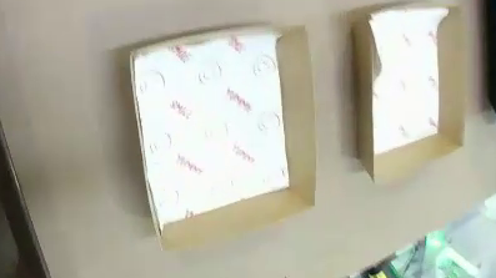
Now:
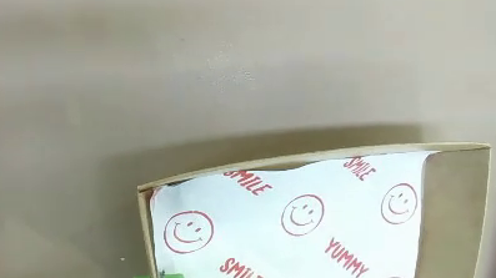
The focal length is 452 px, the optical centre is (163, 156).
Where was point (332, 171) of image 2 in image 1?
[222, 46]
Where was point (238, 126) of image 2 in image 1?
[163, 30]
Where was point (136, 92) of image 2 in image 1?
[110, 21]
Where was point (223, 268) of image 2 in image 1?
[171, 106]
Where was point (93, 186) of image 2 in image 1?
[94, 73]
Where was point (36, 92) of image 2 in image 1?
[58, 28]
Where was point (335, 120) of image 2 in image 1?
[214, 20]
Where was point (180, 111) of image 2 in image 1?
[133, 27]
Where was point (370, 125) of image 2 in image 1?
[234, 20]
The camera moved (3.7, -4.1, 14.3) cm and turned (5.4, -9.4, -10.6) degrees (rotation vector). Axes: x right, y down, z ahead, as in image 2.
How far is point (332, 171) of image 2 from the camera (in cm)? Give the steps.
Match in image 1: (222, 46)
Lens distortion: too large to triangulate
Depth ≈ 16.1 cm
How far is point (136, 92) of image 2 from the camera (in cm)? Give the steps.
Match in image 1: (110, 21)
Lens distortion: too large to triangulate
Depth ≈ 15.3 cm
